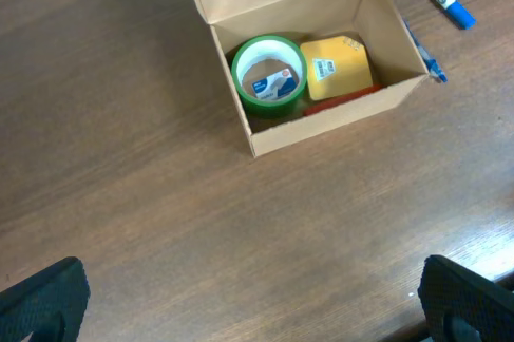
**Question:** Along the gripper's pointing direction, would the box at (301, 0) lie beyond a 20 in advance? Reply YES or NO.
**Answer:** NO

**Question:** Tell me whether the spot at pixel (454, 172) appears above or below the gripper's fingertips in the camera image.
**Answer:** The spot at pixel (454, 172) appears above the gripper's fingertips in the camera image.

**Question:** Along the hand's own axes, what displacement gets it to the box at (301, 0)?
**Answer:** You'd move 0.05 m right, 0.06 m up and 0.34 m forward.

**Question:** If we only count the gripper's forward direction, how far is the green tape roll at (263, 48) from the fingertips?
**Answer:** 0.37 m.

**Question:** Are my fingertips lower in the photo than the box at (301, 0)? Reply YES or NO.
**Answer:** YES.

